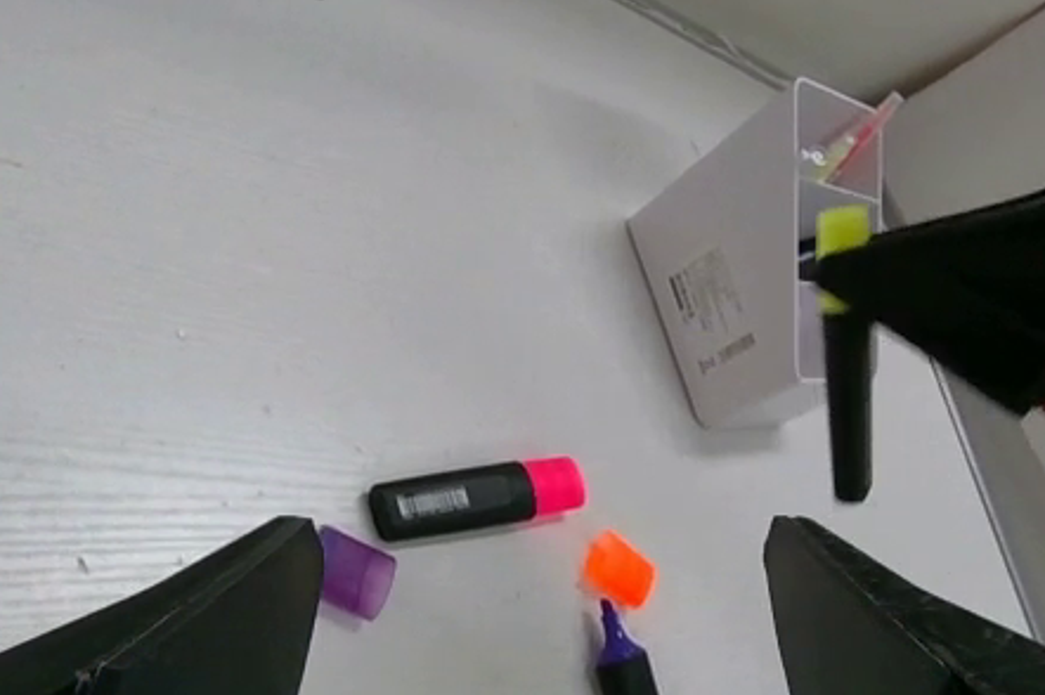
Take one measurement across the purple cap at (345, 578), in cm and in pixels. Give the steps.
True size ≈ 2.4 cm
Opposite edges: (333, 605), (363, 543)
Apparent size = sqrt((363 - 333)^2 + (605 - 543)^2) = 69 px
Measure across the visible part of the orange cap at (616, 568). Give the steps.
True size ≈ 3.5 cm
Opposite edges: (586, 553), (652, 586)
Apparent size = sqrt((652 - 586)^2 + (586 - 553)^2) = 74 px
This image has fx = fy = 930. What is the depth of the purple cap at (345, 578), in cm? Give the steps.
Distance = focal length * true size / apparent size = 930 * 2.4 / 69 = 32.3 cm
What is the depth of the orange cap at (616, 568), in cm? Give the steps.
Distance = focal length * true size / apparent size = 930 * 3.5 / 74 = 44.0 cm
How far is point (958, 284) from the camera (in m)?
0.282
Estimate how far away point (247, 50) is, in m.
0.415
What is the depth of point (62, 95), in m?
0.345
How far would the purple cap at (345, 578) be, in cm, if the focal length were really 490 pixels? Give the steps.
Distance = focal length * true size / apparent size = 490 * 2.4 / 69 = 17.0 cm
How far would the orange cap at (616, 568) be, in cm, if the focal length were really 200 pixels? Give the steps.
Distance = focal length * true size / apparent size = 200 * 3.5 / 74 = 9.5 cm
